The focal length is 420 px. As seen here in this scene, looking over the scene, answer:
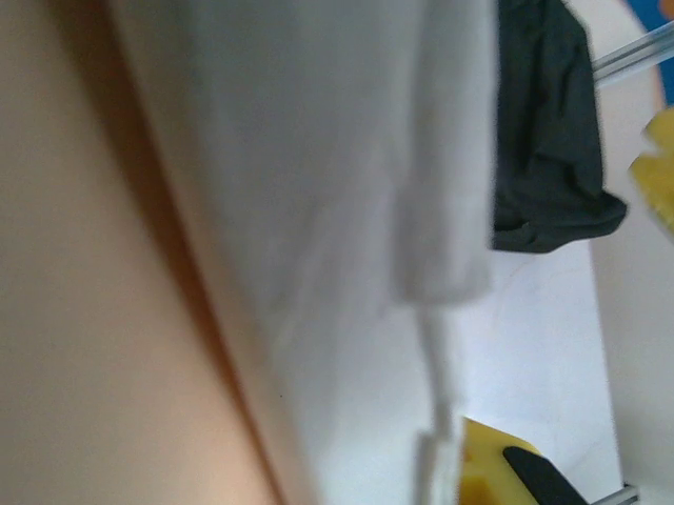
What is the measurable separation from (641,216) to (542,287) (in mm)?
291

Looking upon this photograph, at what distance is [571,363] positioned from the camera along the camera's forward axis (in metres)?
0.577

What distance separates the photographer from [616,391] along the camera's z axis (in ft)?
2.236

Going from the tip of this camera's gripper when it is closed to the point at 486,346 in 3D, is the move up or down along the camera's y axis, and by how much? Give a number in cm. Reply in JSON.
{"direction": "down", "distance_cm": 6.9}

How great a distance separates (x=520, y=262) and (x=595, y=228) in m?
0.094

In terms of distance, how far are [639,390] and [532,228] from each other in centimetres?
42.0

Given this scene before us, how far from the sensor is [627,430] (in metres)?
0.663

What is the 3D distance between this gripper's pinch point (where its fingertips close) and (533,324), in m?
0.505

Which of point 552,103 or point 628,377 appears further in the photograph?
point 628,377

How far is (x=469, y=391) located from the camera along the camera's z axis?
420mm

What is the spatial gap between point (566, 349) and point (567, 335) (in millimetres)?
23

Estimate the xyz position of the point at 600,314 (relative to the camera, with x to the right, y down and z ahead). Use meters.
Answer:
(0.460, 0.109, 0.717)

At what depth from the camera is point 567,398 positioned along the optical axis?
55.1 cm

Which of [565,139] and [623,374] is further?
[623,374]

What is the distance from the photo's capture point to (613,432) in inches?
24.65

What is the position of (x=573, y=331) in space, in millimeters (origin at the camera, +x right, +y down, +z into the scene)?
(345, 117, 601)

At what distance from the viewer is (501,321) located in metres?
0.483

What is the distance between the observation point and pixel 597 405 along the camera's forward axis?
605 millimetres

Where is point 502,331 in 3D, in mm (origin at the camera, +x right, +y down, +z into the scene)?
(192, 93, 480)

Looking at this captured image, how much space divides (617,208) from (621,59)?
0.423 metres

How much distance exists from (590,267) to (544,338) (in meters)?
0.224

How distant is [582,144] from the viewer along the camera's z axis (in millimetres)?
458

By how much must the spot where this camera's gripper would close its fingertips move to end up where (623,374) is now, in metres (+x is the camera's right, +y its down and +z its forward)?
(0.472, 0.168, 0.585)
